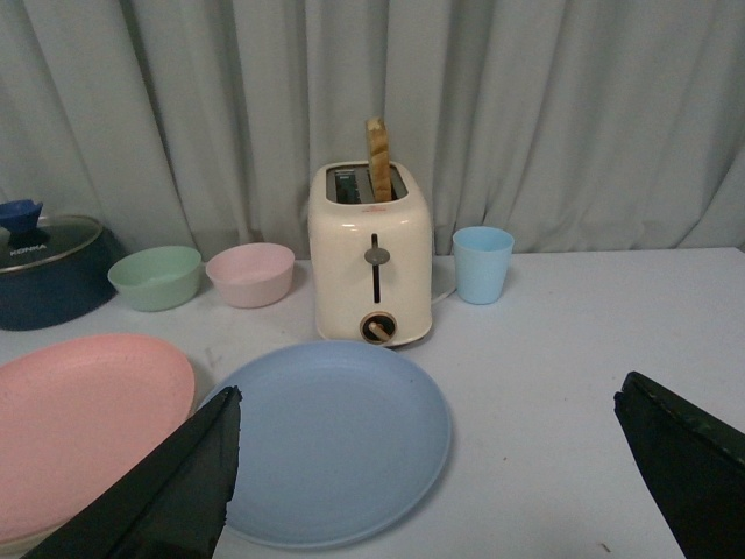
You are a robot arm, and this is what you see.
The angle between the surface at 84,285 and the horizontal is 89 deg.
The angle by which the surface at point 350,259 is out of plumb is 4 deg.
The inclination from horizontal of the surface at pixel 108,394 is 2 deg.
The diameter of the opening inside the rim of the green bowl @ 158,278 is 4.3 in.
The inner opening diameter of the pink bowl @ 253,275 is 4.3 in.
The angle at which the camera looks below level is 29 deg.
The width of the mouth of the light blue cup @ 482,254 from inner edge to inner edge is 2.9 in.
